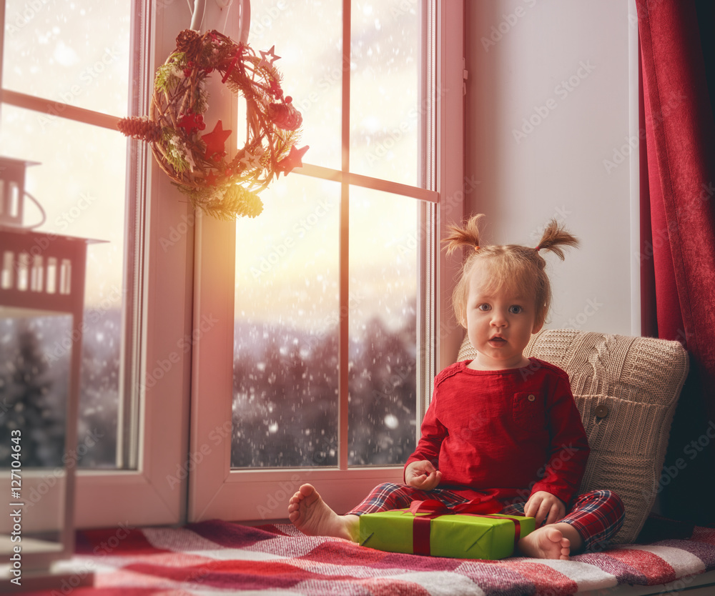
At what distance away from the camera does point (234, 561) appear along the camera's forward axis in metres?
0.90

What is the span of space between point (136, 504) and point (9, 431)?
0.28 meters

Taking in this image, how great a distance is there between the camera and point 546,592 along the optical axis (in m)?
0.81

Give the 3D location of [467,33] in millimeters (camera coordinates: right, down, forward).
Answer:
(303, -724, 1794)

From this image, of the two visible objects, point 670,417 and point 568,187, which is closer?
point 670,417

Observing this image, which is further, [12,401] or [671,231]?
[671,231]

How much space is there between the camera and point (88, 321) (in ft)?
3.23

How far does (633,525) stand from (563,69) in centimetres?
104

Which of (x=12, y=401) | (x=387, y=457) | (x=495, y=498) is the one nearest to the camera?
(x=12, y=401)

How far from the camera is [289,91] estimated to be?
141cm

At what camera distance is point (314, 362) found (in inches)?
55.0

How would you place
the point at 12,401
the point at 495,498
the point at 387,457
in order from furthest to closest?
the point at 387,457 → the point at 495,498 → the point at 12,401

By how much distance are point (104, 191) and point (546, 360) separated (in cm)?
89

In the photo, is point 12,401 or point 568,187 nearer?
point 12,401

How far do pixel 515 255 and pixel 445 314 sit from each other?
1.27ft

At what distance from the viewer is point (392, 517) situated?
3.29ft

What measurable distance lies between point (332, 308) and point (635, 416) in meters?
0.64

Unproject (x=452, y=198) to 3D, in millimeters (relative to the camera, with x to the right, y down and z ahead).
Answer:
(245, -258, 1691)

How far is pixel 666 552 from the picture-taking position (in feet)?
3.41

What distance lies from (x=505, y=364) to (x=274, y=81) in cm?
69

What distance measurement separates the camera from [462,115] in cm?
175

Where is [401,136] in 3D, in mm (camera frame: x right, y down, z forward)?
(110, -402, 1633)

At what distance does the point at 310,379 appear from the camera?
139cm
